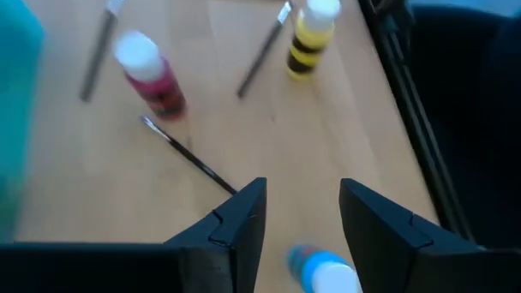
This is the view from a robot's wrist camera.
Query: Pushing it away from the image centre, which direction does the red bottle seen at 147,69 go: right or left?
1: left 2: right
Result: 1
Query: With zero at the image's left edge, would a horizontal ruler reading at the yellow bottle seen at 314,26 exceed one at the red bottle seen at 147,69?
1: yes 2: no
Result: 1
